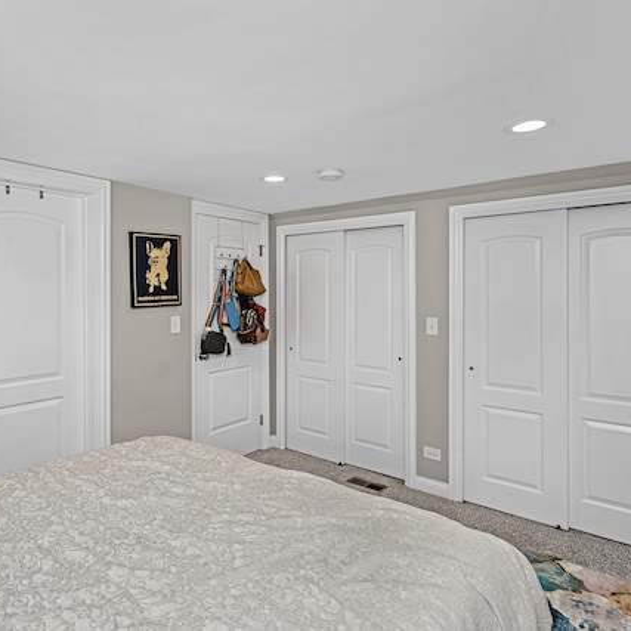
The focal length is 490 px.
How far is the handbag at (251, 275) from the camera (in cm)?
411.3
